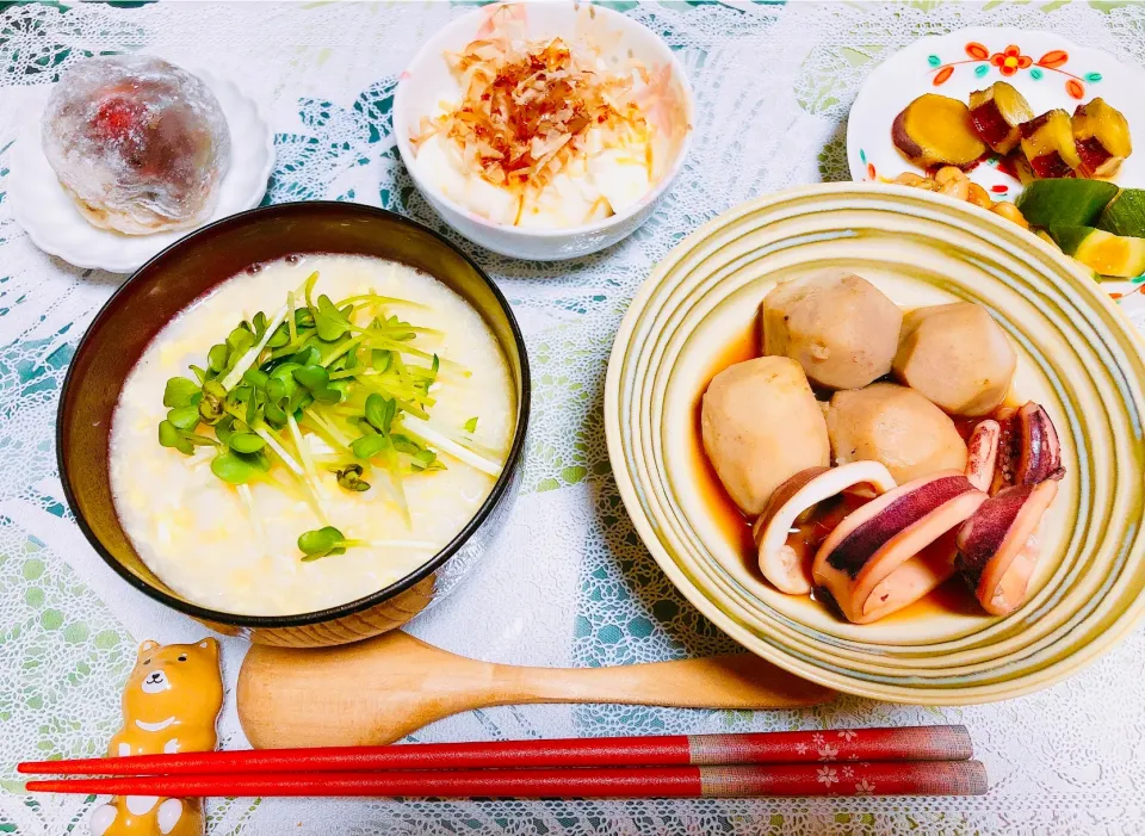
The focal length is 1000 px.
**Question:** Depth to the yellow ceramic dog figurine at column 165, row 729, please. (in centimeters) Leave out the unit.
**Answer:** 24.3

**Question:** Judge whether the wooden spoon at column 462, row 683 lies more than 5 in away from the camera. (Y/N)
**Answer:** Y

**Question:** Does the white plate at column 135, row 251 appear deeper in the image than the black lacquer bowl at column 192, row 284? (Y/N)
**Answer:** Y

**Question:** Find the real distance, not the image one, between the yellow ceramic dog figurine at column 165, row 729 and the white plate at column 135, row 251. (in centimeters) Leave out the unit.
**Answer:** 14.3

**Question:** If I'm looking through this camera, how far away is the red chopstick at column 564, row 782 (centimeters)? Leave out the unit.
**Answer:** 23.5

